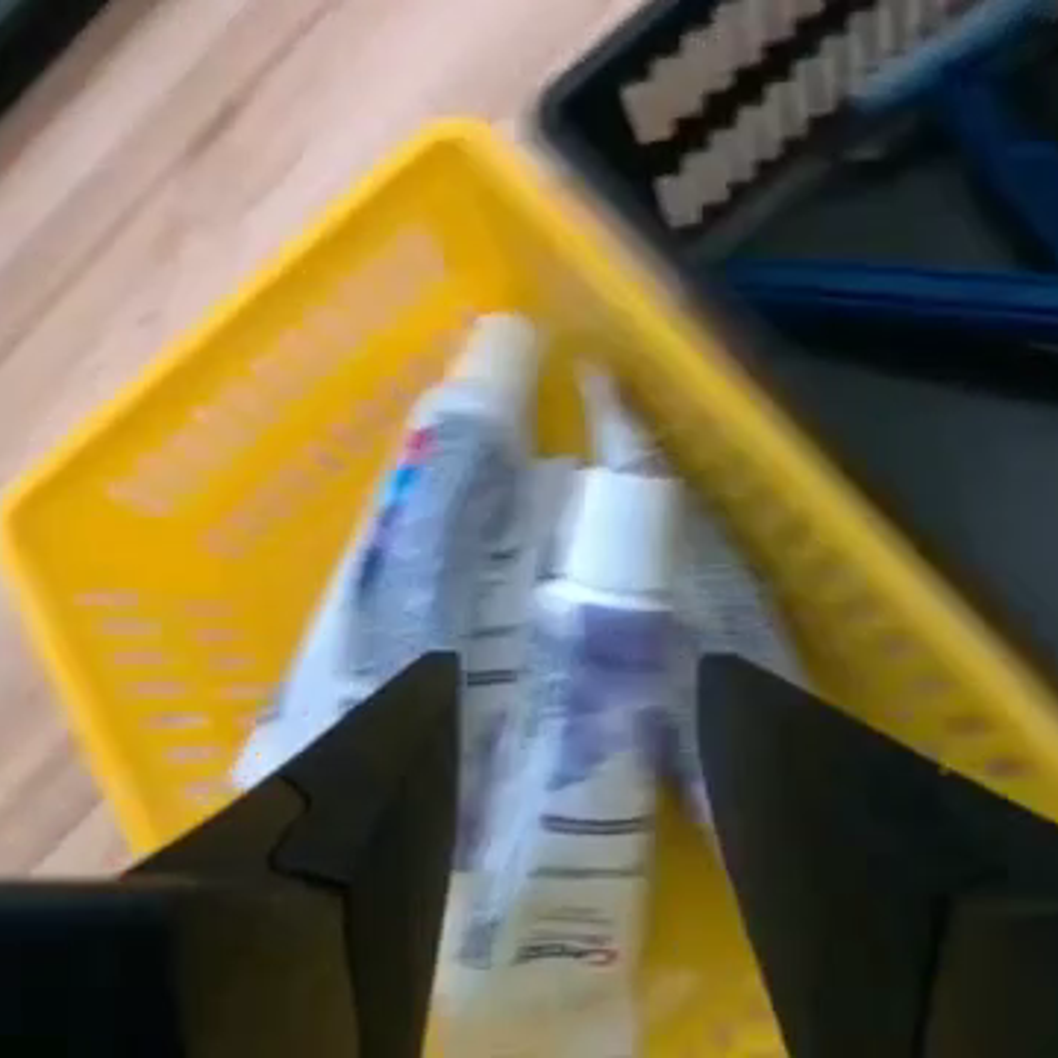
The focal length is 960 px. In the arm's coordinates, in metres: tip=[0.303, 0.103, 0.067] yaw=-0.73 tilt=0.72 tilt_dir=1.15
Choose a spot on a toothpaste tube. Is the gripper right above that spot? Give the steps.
Toothpaste tube: pixel (548, 736)
Going straight down, the gripper lands at: (635, 743)
Offset right in the image ≈ -0.013 m
Offset up in the image ≈ 0.001 m
Image right, in the arm's axes = (cos(yaw), sin(yaw)) = (cos(-0.73), sin(-0.73)) = (0.745, -0.667)
Image up, in the arm's axes = (-sin(yaw), cos(yaw)) = (0.667, 0.745)
Move = offset right * image right + offset up * image up = -0.013 * (0.745, -0.667) + 0.001 * (0.667, 0.745) = (-0.009, 0.009) m
New position = tip + move = (0.303, 0.103) + (-0.009, 0.009) = (0.294, 0.112) m
Distance to move = sqrt((-0.009)^2 + 0.009^2) = 0.013 m
Lined up (within 0.02 m)? 0.013 < 0.02, so yes
